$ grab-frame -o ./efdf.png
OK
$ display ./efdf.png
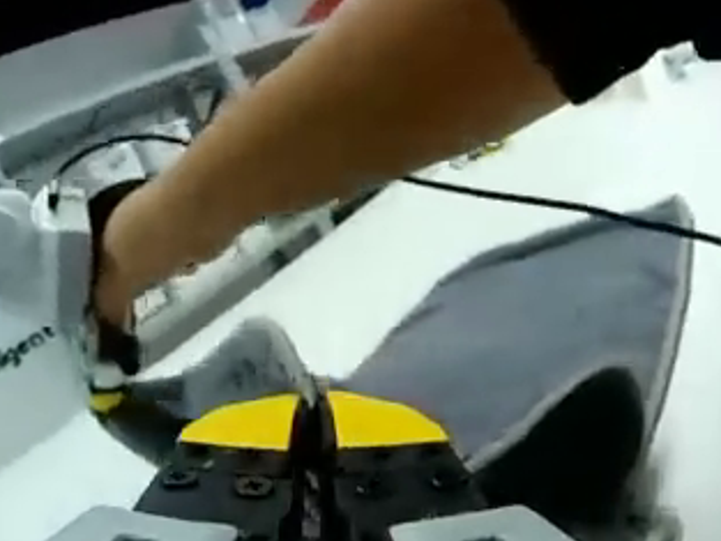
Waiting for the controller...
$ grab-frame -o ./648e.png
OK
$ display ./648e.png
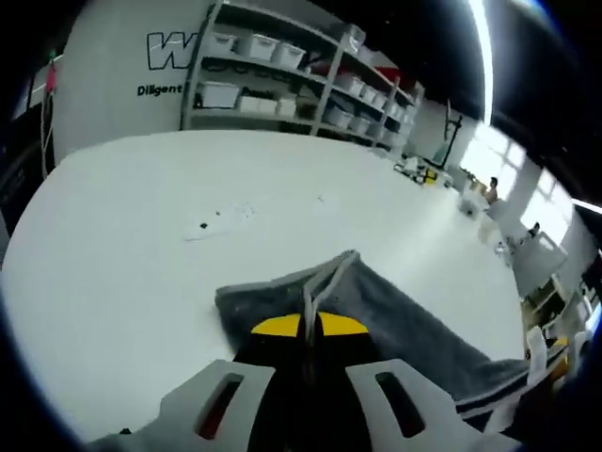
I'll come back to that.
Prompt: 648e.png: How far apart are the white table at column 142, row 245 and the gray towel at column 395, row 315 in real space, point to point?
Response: about 0.311 m

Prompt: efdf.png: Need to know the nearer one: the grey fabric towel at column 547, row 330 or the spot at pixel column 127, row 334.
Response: the spot at pixel column 127, row 334

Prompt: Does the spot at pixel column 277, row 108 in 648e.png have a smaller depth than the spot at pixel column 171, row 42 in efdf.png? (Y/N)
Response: Y

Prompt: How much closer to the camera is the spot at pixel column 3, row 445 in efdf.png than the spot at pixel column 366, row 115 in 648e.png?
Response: 1.494 m

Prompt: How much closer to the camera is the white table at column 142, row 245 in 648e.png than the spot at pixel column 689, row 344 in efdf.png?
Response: 0.084 m

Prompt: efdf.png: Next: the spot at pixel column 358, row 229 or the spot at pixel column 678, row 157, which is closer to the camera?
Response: the spot at pixel column 678, row 157

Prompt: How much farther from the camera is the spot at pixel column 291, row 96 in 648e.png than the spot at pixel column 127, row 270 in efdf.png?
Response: 2.027 m

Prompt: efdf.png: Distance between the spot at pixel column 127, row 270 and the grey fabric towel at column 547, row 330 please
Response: about 0.317 m

